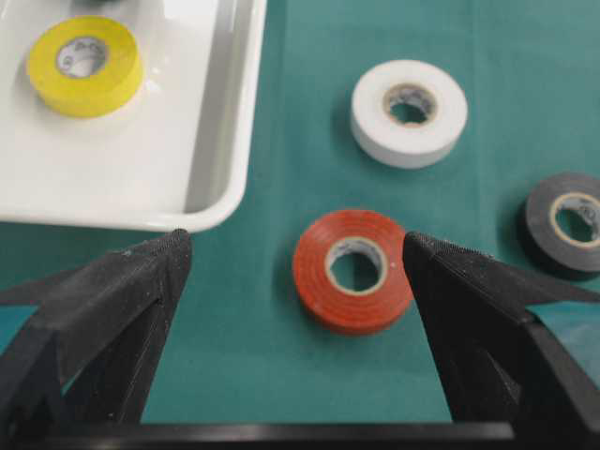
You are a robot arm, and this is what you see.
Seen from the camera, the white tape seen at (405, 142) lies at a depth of 15.2 inches.
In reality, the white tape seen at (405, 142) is 3.0 inches wide.
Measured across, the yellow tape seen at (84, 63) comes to 2.9 inches.
